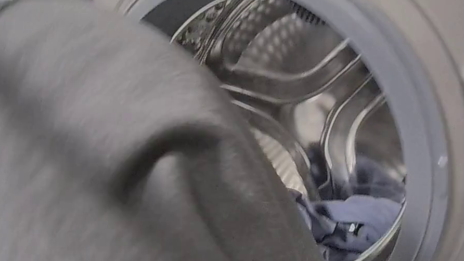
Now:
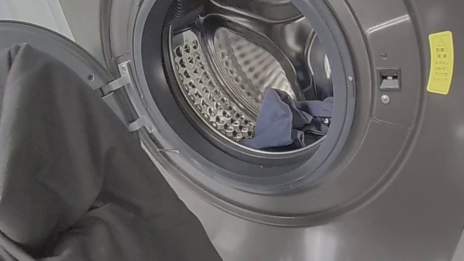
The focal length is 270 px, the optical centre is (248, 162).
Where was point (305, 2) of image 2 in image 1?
[360, 26]
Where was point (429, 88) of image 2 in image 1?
out of view
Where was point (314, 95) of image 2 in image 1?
[332, 194]
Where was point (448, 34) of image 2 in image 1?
out of view
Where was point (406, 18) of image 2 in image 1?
out of view
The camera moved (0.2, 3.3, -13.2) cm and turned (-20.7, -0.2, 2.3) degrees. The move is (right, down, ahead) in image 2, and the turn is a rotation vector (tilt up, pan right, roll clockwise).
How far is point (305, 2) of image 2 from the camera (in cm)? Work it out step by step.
In image 1: (360, 26)
Lens distortion: too large to triangulate
Depth by eye ~ 22.1 cm
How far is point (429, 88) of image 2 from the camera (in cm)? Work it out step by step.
In image 1: out of view, so can't triangulate
Depth by eye ~ 20.6 cm
